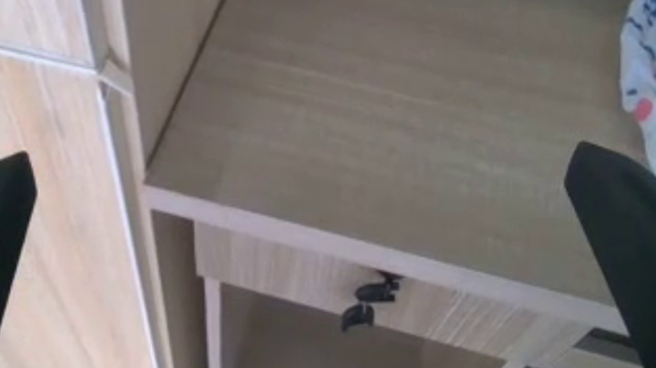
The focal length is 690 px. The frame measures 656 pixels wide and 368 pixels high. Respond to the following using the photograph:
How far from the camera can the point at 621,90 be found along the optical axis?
0.523 meters

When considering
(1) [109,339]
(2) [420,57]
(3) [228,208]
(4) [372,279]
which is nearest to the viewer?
(3) [228,208]

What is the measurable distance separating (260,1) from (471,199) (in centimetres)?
22.8

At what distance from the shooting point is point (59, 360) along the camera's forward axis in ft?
2.466

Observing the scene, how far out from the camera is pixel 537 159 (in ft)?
1.623

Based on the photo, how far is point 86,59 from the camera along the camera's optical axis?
0.340 metres

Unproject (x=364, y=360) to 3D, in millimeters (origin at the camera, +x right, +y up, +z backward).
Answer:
(54, -255, -983)

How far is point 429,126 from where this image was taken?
0.497 metres

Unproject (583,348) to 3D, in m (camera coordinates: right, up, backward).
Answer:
(0.188, -0.123, -0.527)

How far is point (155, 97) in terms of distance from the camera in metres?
0.427

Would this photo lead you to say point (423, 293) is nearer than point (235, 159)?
No

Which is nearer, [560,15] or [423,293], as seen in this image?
[423,293]

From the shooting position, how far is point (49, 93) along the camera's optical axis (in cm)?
36.7

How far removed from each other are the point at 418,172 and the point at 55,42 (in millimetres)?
251

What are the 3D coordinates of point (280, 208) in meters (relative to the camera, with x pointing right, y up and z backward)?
(-0.029, -0.017, -0.441)

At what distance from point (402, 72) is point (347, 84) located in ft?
0.145

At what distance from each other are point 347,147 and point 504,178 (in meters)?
0.107

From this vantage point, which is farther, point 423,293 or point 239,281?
point 239,281

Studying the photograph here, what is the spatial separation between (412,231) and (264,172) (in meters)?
0.103

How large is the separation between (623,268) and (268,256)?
0.399 meters

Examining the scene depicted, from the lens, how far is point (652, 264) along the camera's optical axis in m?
0.108

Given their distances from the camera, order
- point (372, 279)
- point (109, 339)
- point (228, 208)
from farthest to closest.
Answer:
point (109, 339) > point (372, 279) > point (228, 208)

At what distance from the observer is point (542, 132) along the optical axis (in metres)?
0.509
